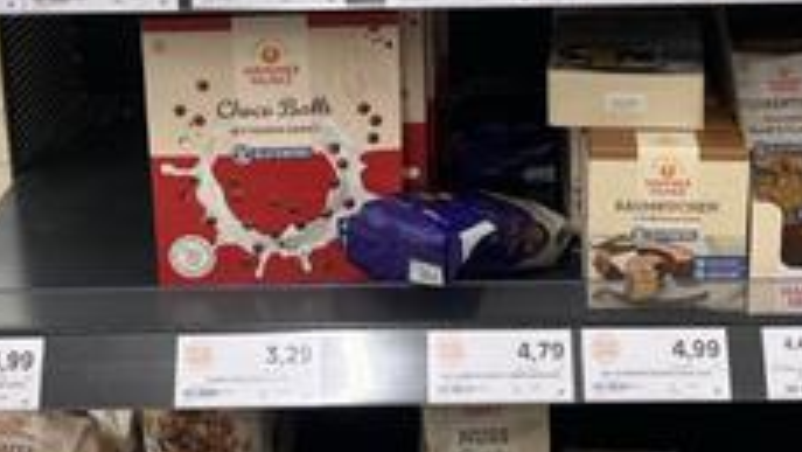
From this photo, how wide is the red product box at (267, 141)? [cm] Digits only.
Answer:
18.1
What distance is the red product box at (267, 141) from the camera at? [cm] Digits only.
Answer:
139.1
